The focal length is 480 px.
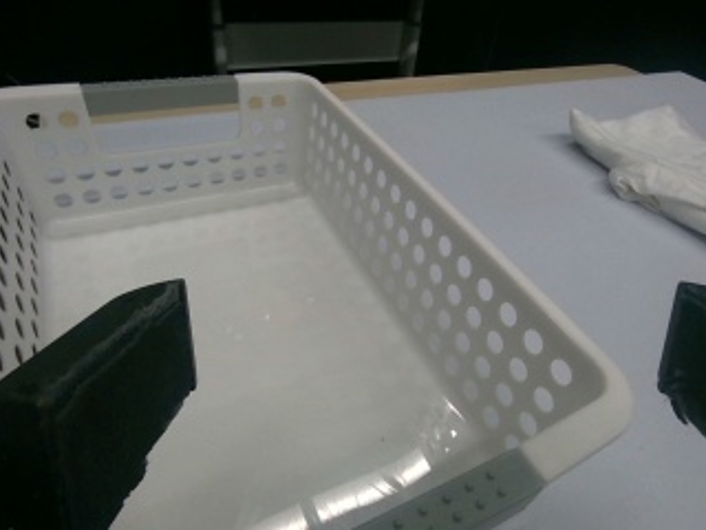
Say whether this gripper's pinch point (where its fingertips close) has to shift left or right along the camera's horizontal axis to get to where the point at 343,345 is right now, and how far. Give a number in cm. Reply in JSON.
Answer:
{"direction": "left", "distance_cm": 2.2}

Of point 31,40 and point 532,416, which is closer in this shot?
point 532,416

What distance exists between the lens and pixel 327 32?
1.727 metres

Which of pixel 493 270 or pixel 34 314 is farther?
pixel 34 314

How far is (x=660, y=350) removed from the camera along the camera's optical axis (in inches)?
9.84

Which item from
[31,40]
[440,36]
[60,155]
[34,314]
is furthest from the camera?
[440,36]

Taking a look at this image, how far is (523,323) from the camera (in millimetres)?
165

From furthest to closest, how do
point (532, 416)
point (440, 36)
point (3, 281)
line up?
point (440, 36) → point (3, 281) → point (532, 416)

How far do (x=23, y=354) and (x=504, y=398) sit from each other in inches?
7.17

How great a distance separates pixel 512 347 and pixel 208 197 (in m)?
0.214

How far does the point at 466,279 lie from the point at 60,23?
151.4 centimetres

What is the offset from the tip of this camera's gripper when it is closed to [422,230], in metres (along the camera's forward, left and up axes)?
(0.101, -0.014, 0.023)

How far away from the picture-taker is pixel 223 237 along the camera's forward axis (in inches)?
11.29

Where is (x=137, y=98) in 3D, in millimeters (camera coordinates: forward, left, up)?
(265, 116, 90)

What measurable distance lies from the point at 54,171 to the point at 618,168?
1.275ft

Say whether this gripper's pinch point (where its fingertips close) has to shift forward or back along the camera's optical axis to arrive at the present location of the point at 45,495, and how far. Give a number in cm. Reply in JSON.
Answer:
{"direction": "back", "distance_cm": 5.6}

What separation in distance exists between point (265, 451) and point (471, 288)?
0.343 feet

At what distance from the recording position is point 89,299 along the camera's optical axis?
24.6cm

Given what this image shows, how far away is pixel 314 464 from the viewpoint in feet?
0.623

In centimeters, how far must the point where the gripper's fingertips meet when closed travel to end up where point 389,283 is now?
13.3

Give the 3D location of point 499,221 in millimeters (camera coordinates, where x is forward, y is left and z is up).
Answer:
(330, -103, 30)

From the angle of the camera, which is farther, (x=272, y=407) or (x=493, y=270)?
(x=272, y=407)

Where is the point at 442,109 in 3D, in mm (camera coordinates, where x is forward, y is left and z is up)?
(470, -89, 155)

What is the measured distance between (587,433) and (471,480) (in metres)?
0.036

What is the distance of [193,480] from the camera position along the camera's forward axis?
0.602 ft

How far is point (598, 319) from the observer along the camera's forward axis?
0.867ft

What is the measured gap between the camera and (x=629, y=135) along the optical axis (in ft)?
1.416
